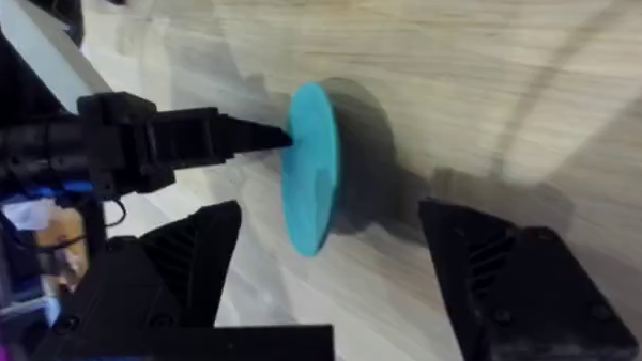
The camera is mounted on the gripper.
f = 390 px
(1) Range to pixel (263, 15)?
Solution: It's about 30.3 centimeters away.
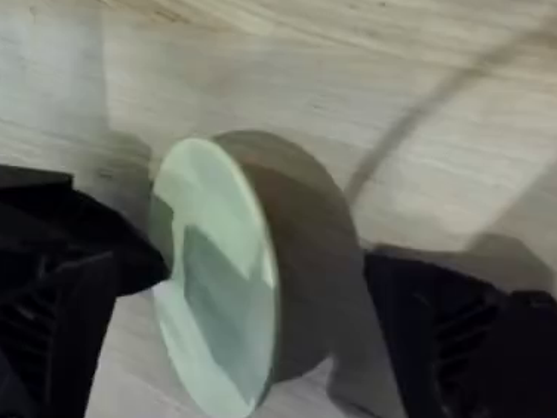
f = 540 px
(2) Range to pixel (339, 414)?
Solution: It's about 23.0 centimeters away.
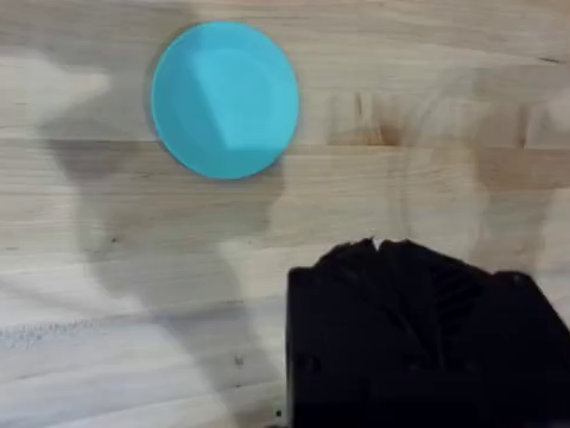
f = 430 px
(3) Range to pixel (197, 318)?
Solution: It's about 37.4 centimeters away.
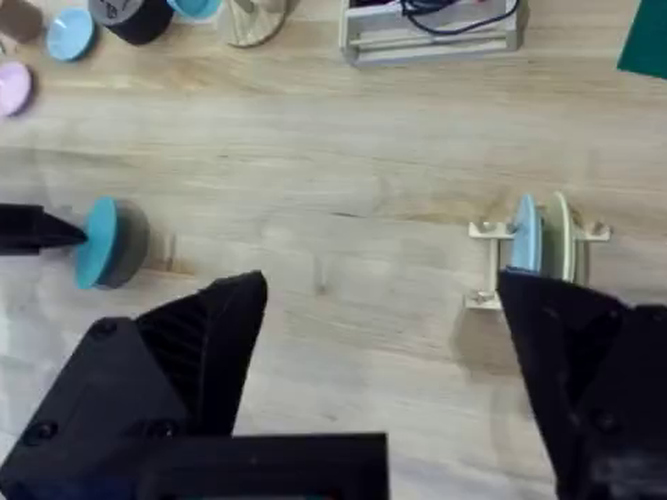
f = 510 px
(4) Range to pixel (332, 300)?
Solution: It's about 54.2 centimeters away.
